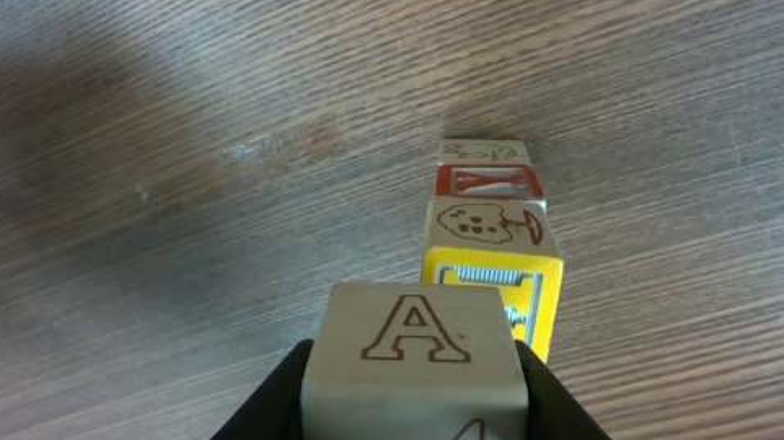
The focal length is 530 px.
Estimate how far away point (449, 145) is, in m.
0.186
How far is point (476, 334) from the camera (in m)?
0.082
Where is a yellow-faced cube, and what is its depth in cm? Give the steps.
Pixel: (489, 238)
Edge pixels: (423, 270), (561, 282)
Span in the image = sqrt((561 - 423)**2 + (282 - 270)**2) = 139 px
Physical span ~ 2.9 cm
Depth = focal length * physical span / span in the image = 530 * 2.9 / 139 = 11.1 cm
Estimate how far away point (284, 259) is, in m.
0.220
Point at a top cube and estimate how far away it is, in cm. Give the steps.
Pixel: (463, 150)
Edge pixels: (440, 151), (525, 152)
Span in the image = sqrt((525 - 440)**2 + (152 - 151)**2) = 85 px
Physical span ~ 2.9 cm
Depth = focal length * physical span / span in the image = 530 * 2.9 / 85 = 18.1 cm
